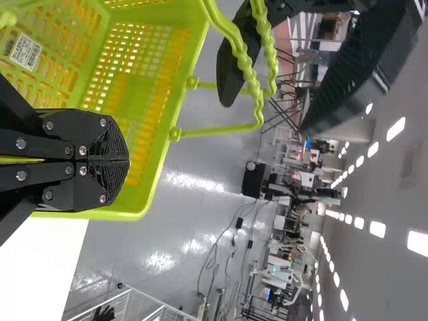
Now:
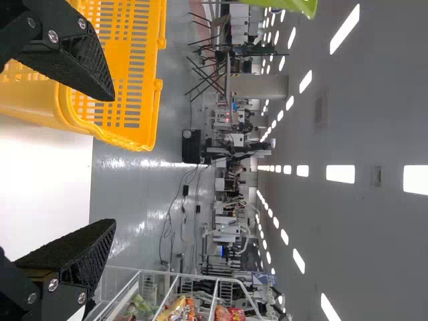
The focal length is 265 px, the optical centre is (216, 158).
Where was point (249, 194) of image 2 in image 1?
[311, 238]
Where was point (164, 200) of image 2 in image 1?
[213, 230]
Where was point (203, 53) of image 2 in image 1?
[283, 87]
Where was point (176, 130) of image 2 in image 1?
[241, 160]
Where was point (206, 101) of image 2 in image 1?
[278, 135]
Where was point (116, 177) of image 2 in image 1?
[166, 199]
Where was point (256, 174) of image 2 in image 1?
[322, 219]
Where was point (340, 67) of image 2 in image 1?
out of view
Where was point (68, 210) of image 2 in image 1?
[47, 252]
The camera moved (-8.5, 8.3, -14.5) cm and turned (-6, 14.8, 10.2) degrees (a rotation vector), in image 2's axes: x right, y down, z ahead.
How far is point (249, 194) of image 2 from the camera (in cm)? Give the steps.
In image 1: (311, 238)
Lens distortion: small
Corrected for the turn = (311, 238) rotated by (6, -14.8, -10.2) degrees = (247, 194)
Shift in x = 247 - 249 = -2 px, too small to triangulate
Depth by eye ~ 915.2 cm
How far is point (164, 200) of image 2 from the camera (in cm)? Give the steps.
In image 1: (213, 230)
Lens distortion: small
Corrected for the turn = (213, 230) rotated by (6, -14.8, -10.2) degrees = (155, 208)
Shift in x = 155 - 164 = -9 px, too small to triangulate
Depth by eye ~ 367.2 cm
